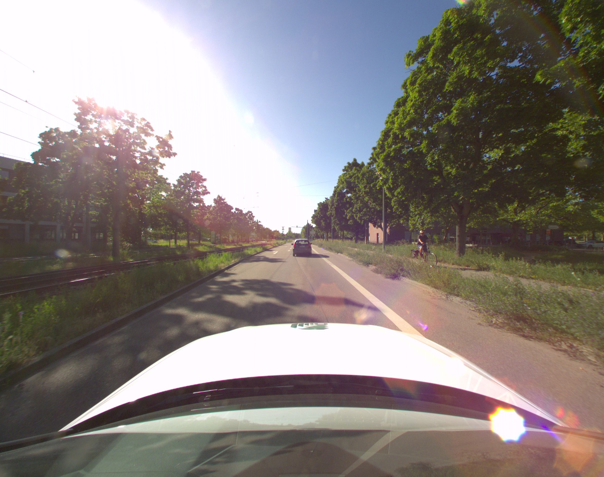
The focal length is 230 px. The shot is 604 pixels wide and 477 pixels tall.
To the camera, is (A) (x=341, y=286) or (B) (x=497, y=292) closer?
(B) (x=497, y=292)

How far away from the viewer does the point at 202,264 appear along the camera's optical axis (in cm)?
1052

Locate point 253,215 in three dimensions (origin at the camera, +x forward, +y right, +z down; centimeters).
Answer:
(6436, -1498, -604)

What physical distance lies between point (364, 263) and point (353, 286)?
5.09 m

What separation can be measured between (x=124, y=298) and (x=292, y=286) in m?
4.29

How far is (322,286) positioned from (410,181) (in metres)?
7.96

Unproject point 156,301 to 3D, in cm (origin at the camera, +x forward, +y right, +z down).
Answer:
(532, -354, 149)

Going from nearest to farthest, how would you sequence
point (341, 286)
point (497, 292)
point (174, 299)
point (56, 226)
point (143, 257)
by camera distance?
point (497, 292) → point (174, 299) → point (341, 286) → point (143, 257) → point (56, 226)

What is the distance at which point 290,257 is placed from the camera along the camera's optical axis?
1804 cm

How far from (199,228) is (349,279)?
194ft

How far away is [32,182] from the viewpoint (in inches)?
900

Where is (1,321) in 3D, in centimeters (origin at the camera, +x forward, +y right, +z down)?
(330, -446, 122)

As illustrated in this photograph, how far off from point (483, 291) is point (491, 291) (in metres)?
0.14

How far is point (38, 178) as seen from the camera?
75.7 feet

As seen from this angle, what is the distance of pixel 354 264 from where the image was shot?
12900mm

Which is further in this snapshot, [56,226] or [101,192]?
[56,226]

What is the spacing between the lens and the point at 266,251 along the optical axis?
2734cm

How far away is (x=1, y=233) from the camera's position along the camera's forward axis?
123 feet

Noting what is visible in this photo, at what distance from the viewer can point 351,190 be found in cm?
3336

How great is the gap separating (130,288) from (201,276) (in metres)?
3.22

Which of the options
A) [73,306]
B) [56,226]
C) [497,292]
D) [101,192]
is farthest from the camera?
[56,226]

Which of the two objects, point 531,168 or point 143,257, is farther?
point 143,257

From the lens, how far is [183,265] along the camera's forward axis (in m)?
8.97
